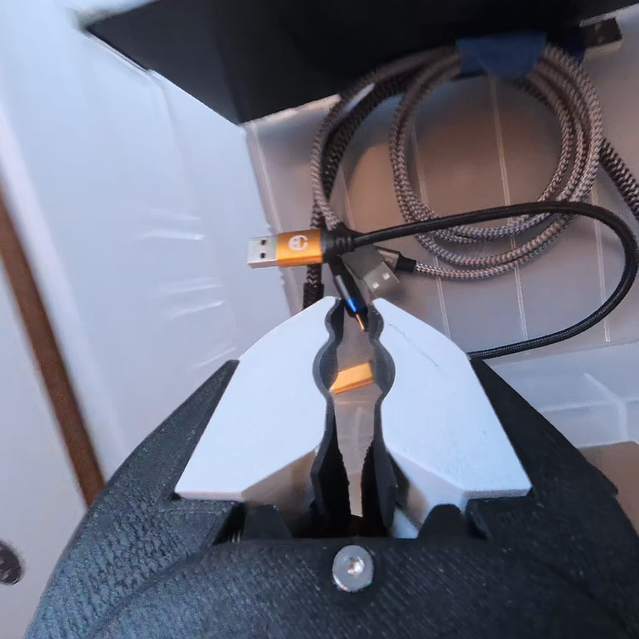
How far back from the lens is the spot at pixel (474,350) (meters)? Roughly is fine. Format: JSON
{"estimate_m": 0.16}
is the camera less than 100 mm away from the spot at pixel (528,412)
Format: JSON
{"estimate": true}
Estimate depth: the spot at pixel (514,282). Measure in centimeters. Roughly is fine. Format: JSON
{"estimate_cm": 15}
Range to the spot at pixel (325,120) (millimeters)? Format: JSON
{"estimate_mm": 142}
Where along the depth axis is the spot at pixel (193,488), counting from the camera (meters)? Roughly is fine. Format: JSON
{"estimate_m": 0.07}
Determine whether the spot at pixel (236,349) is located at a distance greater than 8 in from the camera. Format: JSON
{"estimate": false}
